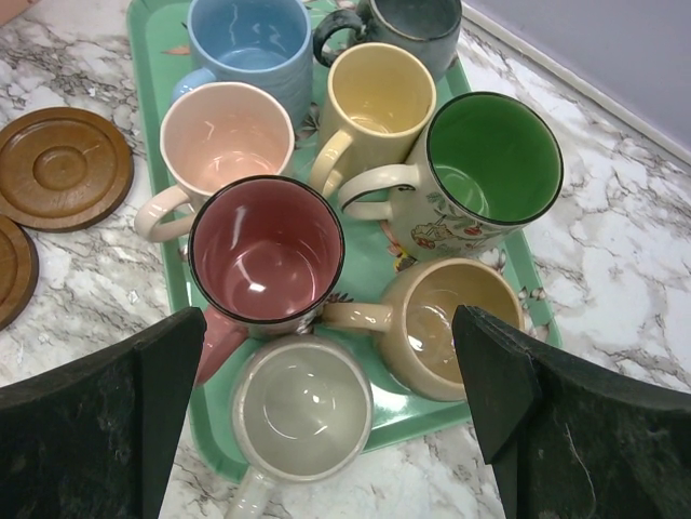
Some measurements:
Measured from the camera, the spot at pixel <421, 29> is 0.338 m away.
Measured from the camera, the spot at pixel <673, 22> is 0.391 m away.
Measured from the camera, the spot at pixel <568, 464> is 0.076 m away.
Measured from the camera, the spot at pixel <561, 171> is 0.293 m away.
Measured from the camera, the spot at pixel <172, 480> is 0.306 m away.
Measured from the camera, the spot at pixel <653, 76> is 0.438 m away.
